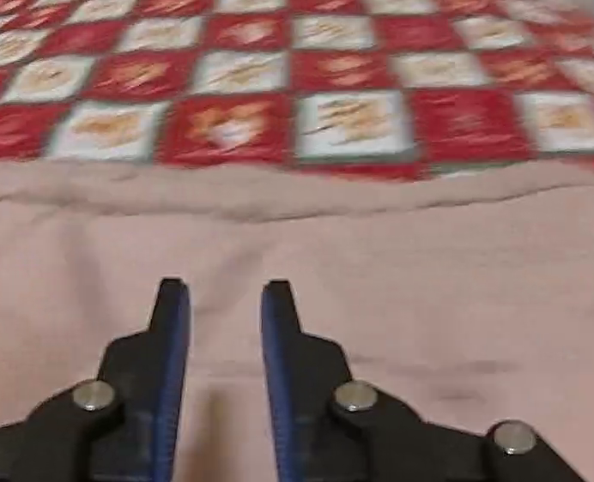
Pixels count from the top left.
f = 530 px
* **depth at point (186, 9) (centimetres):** 59.4
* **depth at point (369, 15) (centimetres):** 58.1
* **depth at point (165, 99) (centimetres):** 43.3
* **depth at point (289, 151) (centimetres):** 38.0
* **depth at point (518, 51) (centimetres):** 51.6
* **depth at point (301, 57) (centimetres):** 49.2
